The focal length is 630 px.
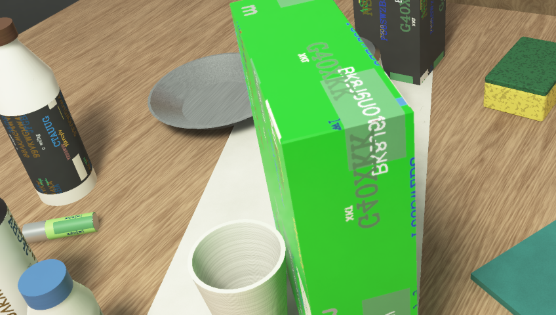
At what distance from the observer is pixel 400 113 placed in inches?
10.55

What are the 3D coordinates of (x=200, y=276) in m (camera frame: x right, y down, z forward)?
(-0.052, 0.080, 0.421)

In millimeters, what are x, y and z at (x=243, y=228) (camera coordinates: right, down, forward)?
(-24, 49, 436)

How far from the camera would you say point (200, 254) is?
42.6 cm

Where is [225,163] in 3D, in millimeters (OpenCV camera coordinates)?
(-53, 6, 628)

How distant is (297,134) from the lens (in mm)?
267

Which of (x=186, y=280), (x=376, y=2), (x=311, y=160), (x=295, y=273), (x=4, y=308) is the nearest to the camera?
(x=311, y=160)

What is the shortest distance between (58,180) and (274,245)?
0.27 metres

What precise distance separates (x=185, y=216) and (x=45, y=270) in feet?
0.63

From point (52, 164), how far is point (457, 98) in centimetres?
41.3

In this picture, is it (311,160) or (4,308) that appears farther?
(4,308)

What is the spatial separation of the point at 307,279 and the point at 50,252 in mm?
332

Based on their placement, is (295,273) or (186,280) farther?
(186,280)

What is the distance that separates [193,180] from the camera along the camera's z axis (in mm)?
617

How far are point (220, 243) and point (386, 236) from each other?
0.525 ft

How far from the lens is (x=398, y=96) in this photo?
0.28m

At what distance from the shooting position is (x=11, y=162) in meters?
0.69

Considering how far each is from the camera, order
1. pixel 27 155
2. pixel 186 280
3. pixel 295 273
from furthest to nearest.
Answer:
pixel 27 155 → pixel 186 280 → pixel 295 273

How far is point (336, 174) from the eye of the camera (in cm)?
28.0

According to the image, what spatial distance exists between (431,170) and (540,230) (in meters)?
0.12

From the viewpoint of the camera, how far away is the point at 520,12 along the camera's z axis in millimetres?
786

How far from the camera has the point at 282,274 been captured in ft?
1.33

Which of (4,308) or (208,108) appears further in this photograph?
(208,108)
